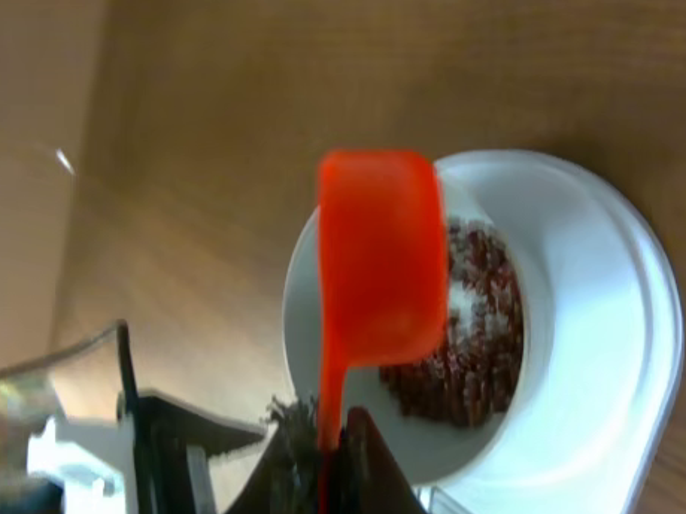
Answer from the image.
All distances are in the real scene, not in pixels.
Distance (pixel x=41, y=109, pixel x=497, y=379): 84 cm
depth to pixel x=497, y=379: 19 cm
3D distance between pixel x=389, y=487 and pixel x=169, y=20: 65 cm
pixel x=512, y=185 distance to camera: 20 cm
